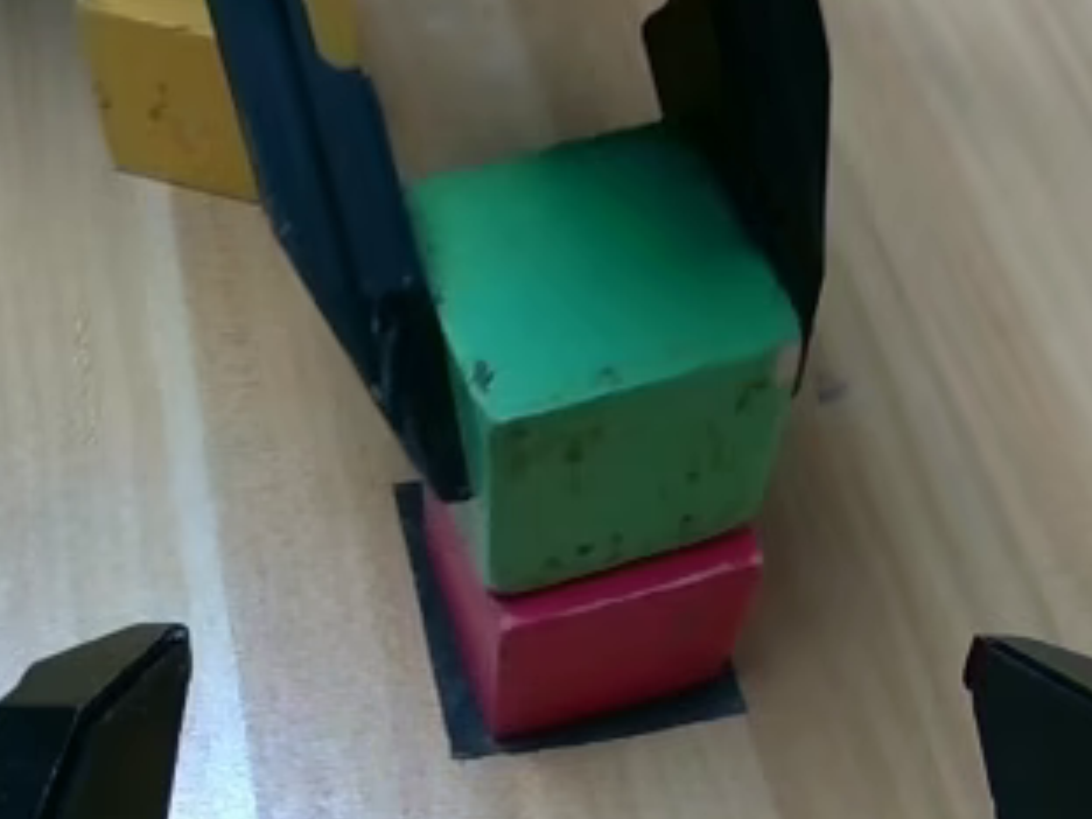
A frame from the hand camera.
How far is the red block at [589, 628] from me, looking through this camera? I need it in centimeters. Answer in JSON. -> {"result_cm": 20.3}
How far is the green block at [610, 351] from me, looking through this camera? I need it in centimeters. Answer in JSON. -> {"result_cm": 16.8}
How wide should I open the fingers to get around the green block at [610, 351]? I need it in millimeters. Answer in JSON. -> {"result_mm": 43}
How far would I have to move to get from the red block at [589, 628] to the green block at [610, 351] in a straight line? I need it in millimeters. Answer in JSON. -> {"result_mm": 49}
